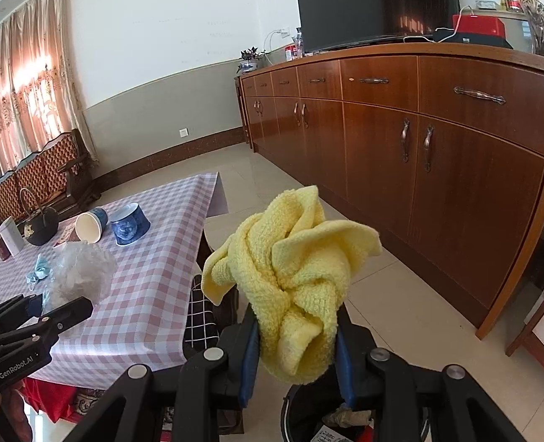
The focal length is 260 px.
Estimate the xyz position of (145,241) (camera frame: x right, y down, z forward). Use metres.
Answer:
(-0.237, 0.035, 0.440)

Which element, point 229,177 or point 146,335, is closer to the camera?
point 146,335

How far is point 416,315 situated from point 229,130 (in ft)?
8.730

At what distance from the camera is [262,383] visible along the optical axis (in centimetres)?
60.2

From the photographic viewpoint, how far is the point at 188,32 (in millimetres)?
2102

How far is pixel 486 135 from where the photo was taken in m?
0.407

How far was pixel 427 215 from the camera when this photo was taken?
68.7 cm

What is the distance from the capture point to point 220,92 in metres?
2.532

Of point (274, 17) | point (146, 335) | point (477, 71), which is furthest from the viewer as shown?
point (274, 17)

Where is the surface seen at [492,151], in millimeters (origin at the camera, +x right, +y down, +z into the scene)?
(489, -171, 405)

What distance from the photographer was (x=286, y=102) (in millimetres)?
1406

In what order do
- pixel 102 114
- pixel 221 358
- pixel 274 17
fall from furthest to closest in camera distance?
1. pixel 102 114
2. pixel 274 17
3. pixel 221 358

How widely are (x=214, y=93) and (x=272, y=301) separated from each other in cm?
288.1

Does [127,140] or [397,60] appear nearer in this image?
[397,60]

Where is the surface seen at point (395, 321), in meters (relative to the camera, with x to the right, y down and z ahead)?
(0.381, 0.309, 0.686)

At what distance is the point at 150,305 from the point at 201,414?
0.291 metres

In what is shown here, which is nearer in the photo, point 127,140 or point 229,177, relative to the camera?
point 229,177

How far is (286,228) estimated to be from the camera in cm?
11.2

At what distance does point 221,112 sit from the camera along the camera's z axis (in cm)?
264.9

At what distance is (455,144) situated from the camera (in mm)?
508

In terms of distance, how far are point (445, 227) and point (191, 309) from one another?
2.610 feet

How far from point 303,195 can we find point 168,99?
9.346 ft

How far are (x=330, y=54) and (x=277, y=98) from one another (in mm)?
691
